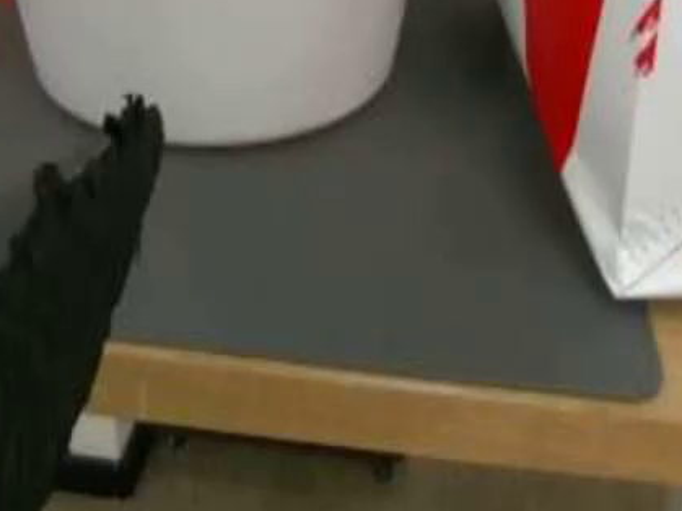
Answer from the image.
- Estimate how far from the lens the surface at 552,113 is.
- 31.4 centimetres
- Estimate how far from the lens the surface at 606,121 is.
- 28.3 centimetres
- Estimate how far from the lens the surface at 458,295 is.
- 30.5 centimetres
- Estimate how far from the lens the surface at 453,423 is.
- 26.8 centimetres
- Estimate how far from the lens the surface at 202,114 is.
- 35.3 centimetres
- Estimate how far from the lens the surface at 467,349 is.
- 28.2 centimetres
